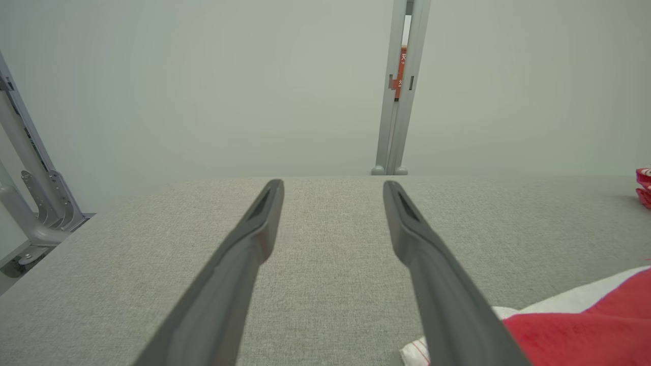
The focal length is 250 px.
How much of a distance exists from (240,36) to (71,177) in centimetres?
69.7

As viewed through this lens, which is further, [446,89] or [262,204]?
[446,89]

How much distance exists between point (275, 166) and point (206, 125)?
0.218 m

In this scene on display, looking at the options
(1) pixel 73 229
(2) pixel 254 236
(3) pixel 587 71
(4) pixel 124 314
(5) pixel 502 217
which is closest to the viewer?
(2) pixel 254 236

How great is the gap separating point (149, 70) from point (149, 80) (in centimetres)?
2.4

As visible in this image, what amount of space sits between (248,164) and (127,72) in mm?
376

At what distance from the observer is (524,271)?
246mm

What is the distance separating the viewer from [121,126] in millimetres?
671

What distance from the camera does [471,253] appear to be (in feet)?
0.871

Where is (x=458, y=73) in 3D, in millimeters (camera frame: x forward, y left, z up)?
(620, -338, 257)

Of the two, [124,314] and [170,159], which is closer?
[124,314]

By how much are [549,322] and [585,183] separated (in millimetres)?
415

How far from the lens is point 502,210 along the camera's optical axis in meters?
0.340

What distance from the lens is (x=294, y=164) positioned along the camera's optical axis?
0.743 metres

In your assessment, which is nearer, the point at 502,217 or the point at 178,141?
the point at 502,217

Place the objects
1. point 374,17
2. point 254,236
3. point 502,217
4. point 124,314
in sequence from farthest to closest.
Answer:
point 374,17 → point 502,217 → point 124,314 → point 254,236

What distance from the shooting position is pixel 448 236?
28.9cm

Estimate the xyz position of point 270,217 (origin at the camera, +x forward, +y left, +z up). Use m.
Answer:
(0.085, 0.019, -0.015)

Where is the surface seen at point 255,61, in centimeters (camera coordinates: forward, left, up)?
(60.6, 17.1, 27.9)

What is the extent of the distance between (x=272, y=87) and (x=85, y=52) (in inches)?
18.28

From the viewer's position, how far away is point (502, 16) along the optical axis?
55.8cm

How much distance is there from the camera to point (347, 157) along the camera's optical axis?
2.414 feet

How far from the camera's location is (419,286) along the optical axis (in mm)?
72
